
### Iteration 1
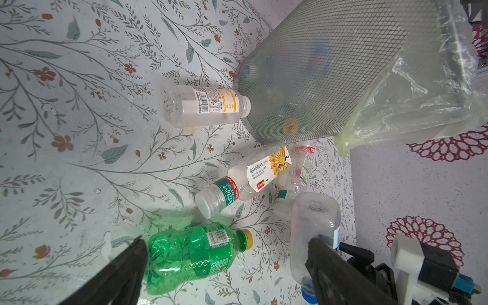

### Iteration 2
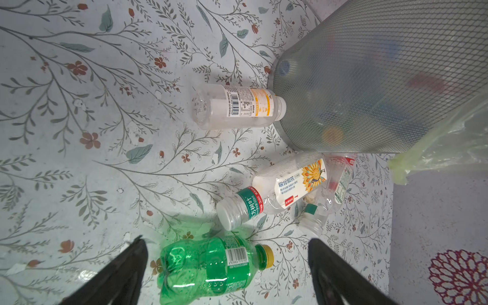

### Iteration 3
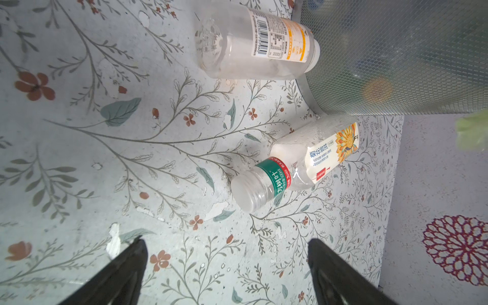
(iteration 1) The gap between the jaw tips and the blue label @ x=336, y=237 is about 207 mm.
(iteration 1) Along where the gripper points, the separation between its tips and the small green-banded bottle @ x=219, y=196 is 136 mm.

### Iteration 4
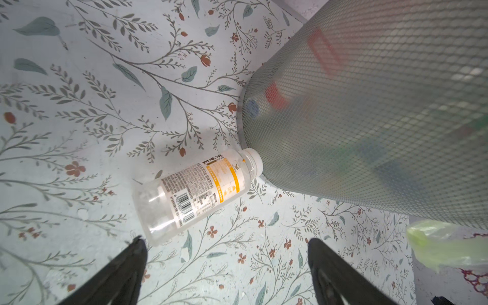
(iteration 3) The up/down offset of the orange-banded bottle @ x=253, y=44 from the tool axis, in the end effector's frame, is 98 mm up.
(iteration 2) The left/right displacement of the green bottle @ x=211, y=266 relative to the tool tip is 20 mm to the left.

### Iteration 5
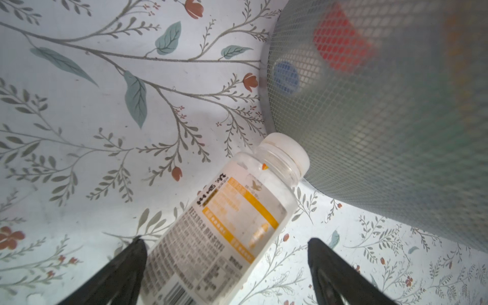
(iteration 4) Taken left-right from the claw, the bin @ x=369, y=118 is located 103 mm to the right.
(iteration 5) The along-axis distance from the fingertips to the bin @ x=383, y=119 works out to 19 mm.
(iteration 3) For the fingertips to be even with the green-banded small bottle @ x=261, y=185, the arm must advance 80 mm.
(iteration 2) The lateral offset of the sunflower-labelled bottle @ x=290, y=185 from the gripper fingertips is 94 mm to the right.
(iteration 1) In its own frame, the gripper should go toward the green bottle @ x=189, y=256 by 46 mm to the left and 109 mm down.
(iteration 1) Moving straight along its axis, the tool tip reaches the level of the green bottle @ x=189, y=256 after 70 mm.
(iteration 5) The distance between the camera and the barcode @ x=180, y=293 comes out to 83 mm.
